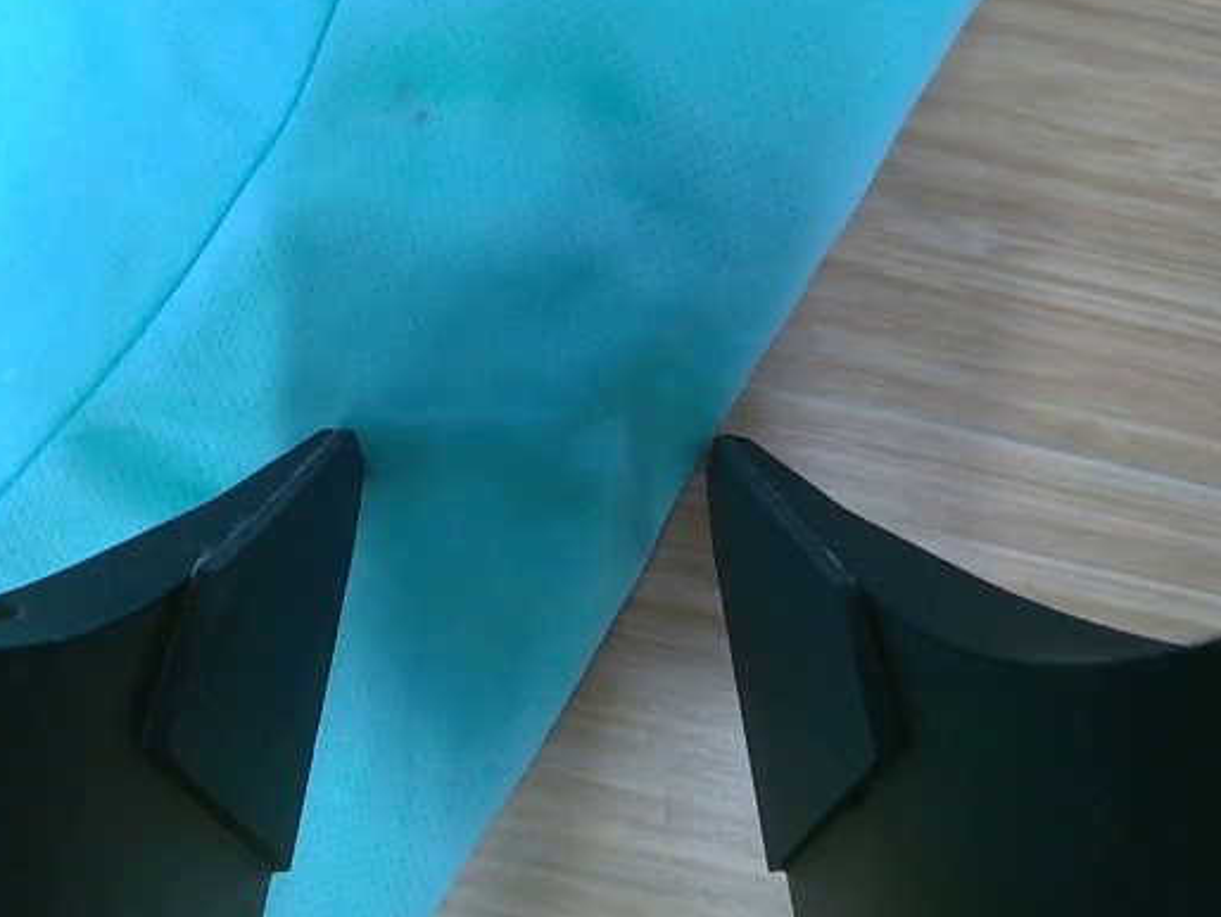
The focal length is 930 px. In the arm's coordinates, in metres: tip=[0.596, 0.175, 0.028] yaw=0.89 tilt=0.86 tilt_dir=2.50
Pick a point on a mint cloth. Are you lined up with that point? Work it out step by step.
Mint cloth: pixel (443, 117)
Going straight down, the gripper lands at: (527, 460)
Gap right in the image ≈ -0.014 m
Gap up in the image ≈ 0.053 m
Image right, in the arm's axes = (cos(yaw), sin(yaw)) = (cos(0.89), sin(0.89)) = (0.629, 0.777)
Image up, in the arm's axes = (-sin(yaw), cos(yaw)) = (-0.777, 0.629)
Move = gap right * image right + gap up * image up = -0.014 * (0.629, 0.777) + 0.053 * (-0.777, 0.629) = (-0.050, 0.022) m
New position = tip + move = (0.596, 0.175) + (-0.050, 0.022) = (0.546, 0.197) m
Distance to move = sqrt((-0.050)^2 + 0.022^2) = 0.055 m
Lined up (within 0.02 m)? 0.055 >= 0.02, so no
